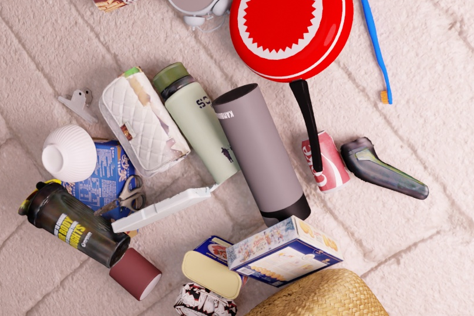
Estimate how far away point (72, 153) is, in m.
1.03
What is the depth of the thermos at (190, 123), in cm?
98.2
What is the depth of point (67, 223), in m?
1.01
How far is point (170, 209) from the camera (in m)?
0.98
